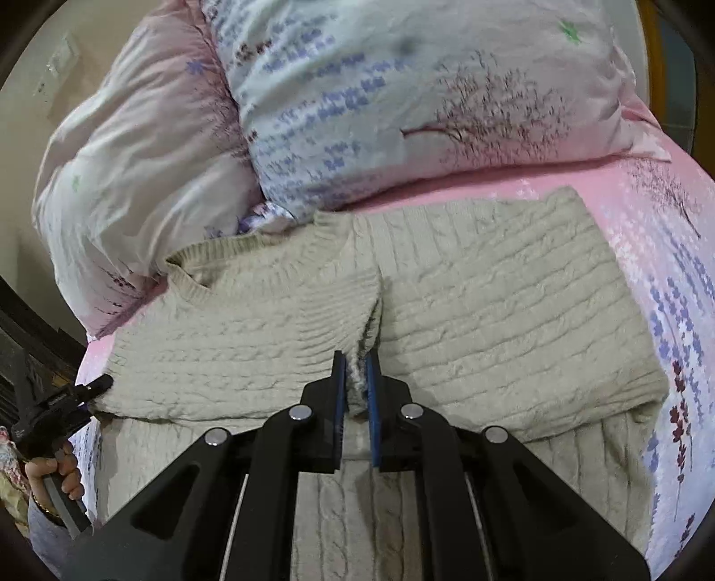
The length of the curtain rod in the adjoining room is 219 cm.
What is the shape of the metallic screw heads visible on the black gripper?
The metallic screw heads are round.

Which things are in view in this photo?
The photo shows a beige knitted garment, pillows, a patterned bed covering, a black gripper, and a hand holding a black device.

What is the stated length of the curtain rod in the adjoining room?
The stated length of the curtain rod is 219 cm.

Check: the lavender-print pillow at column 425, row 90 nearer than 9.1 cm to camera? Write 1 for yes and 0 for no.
0

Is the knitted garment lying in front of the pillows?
Yes, the knitted garment is lying in front of the pillows.

